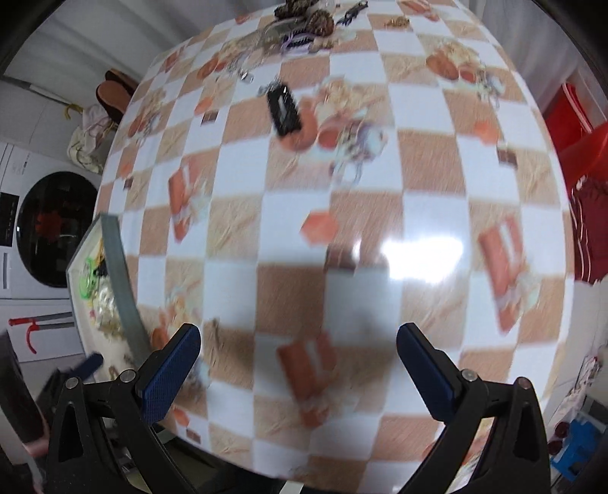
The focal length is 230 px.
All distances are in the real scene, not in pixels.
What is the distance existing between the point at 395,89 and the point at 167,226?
1.011ft

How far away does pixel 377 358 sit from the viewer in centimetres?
17.7

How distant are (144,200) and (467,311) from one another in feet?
1.32

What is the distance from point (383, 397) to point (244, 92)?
37.2 centimetres

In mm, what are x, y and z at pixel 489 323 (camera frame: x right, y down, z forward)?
(167, 56, 148)

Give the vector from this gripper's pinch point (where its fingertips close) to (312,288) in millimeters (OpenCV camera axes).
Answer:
(12, -12, 69)

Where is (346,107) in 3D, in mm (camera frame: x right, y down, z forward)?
(49, -155, 199)

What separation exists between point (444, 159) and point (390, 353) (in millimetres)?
179

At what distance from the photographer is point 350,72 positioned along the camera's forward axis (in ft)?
0.65

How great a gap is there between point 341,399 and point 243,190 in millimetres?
223

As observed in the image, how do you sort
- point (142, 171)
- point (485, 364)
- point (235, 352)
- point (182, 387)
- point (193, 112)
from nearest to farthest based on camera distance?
1. point (485, 364)
2. point (235, 352)
3. point (182, 387)
4. point (193, 112)
5. point (142, 171)

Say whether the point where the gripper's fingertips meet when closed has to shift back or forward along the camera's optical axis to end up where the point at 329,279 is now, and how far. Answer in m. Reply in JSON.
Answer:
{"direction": "forward", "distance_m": 0.065}

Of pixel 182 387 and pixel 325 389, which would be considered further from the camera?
pixel 182 387

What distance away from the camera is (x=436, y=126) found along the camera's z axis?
170 mm

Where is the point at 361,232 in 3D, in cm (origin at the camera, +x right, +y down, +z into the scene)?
(5.3, -2.2, 18.9)

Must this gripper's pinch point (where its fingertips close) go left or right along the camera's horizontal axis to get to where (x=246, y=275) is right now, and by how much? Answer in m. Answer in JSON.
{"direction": "left", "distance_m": 0.050}

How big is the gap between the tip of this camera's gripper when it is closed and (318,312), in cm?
6.8

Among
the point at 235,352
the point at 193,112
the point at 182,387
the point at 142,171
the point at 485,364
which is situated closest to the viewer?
the point at 485,364

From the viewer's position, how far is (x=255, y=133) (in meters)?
0.23

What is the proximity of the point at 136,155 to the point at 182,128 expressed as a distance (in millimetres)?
112

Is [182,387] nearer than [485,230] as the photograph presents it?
No

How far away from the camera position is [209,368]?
0.23 metres

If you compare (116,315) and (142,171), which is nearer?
(116,315)

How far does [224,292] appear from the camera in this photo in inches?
8.81

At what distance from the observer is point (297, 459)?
187 mm

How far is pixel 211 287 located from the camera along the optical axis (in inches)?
9.01

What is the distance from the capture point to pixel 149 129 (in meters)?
0.29
